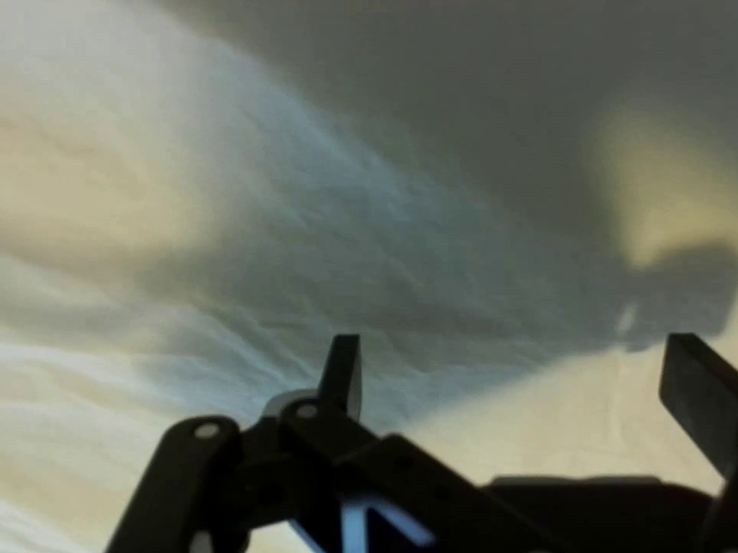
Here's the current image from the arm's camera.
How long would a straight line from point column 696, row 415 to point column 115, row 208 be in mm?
163 mm
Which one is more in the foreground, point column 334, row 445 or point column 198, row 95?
point column 334, row 445
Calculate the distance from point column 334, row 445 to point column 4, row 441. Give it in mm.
178 mm
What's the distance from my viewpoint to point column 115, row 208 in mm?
162 mm
